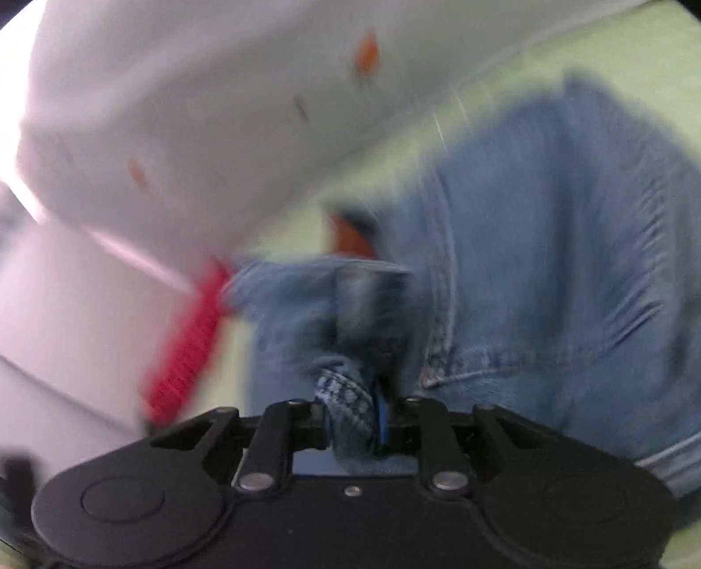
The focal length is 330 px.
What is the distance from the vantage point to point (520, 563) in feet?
0.10

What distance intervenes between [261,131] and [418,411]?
18.44 inches

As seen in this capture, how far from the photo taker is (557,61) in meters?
0.27

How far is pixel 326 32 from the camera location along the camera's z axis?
31.4 centimetres

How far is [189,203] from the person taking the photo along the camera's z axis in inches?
22.66

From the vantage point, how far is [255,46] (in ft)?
1.08

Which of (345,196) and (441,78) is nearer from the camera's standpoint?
(441,78)

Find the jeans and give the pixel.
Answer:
(549, 263)

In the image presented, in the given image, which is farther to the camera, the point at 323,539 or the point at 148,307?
the point at 148,307

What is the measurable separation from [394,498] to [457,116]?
0.42 metres

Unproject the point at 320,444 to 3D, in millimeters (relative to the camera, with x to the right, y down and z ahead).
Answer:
(-9, 47, 90)

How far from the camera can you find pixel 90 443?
520mm

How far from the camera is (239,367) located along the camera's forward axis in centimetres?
41.5

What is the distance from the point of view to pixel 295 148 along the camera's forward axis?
1.526 feet

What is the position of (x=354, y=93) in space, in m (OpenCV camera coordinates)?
(0.004, -0.254, 0.386)

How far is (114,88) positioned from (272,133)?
30.0cm

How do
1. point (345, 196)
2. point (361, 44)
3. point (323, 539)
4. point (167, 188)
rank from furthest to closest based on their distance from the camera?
point (167, 188) > point (345, 196) > point (361, 44) > point (323, 539)

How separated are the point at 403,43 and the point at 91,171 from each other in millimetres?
623
